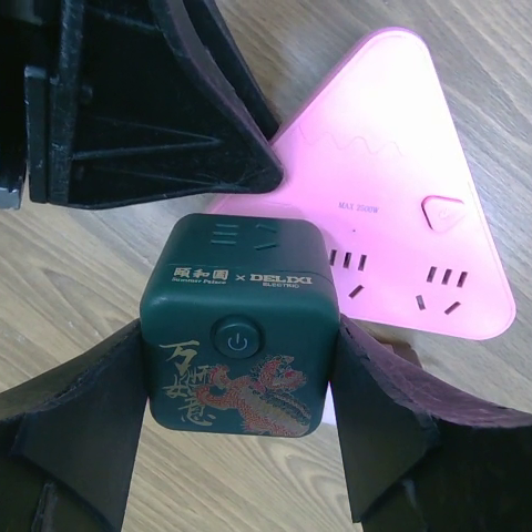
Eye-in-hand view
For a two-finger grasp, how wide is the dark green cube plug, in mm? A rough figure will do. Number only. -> 54
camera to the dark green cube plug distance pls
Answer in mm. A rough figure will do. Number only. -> 119
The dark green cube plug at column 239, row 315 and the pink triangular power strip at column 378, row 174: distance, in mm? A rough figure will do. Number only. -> 85
